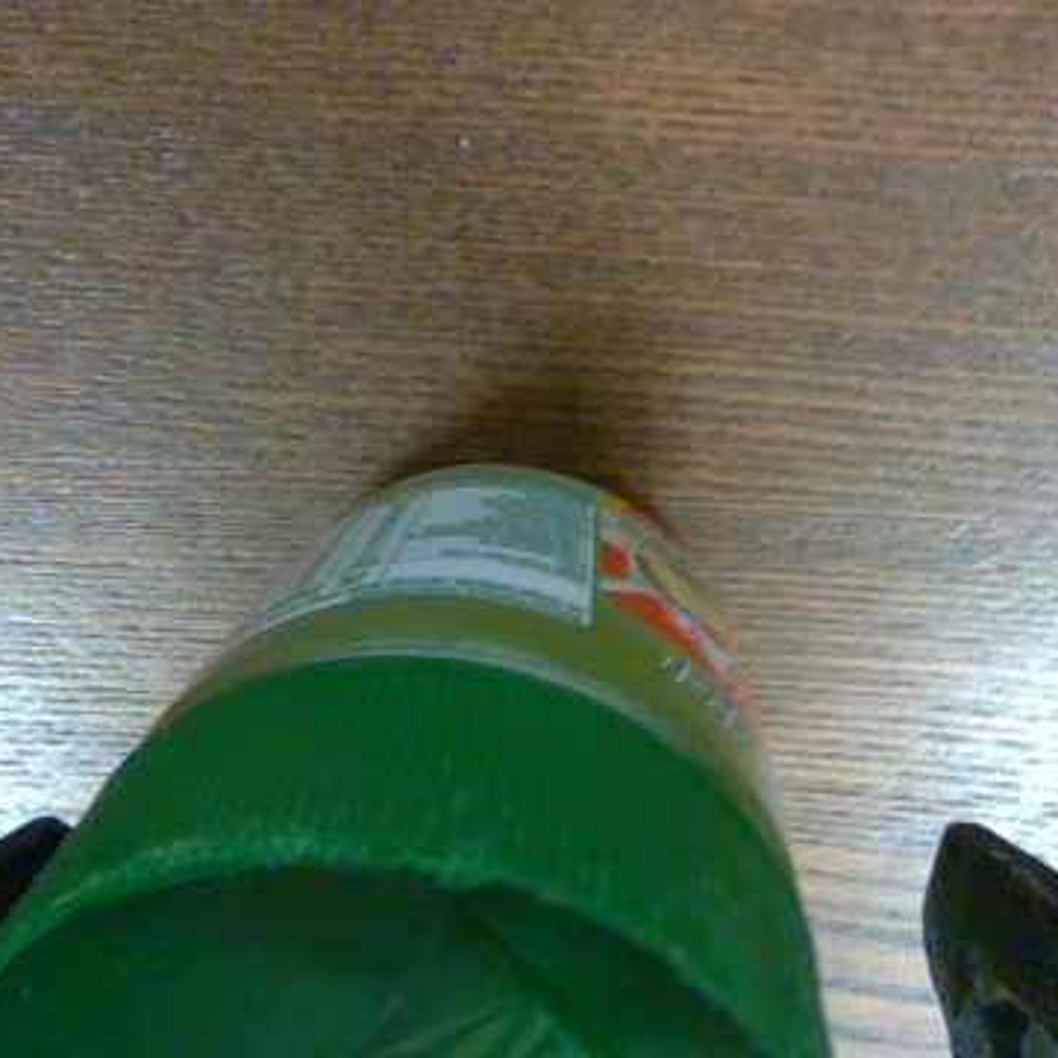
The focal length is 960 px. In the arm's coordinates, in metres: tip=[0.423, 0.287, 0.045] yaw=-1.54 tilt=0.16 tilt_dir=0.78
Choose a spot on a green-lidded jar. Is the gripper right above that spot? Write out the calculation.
Green-lidded jar: pixel (421, 850)
Spot straight below the gripper: (534, 648)
Gap right in the picture ≈ 0.000 m
Gap up in the picture ≈ 0.024 m, ignoring height (the point only appears below the landing spot because of the viewpoint)
Picture right, in the arm's axes = (cos(yaw), sin(yaw)) = (cos(-1.54), sin(-1.54)) = (0.031, -1.000)
Picture up, in the arm's axes = (-sin(yaw), cos(yaw)) = (1.000, 0.031)
Move = gap right · picture right + gap up · picture up = 0.000 · (0.031, -1.000) + 0.024 · (1.000, 0.031) = (0.024, 0.001) m
Target = tip + move = (0.423, 0.287) + (0.024, 0.001) = (0.447, 0.288) m
Length of the move = √(0.024² + 0.001²) = 0.024 m
Lined up (within 0.02 m)? 0.024 ≥ 0.02, so no
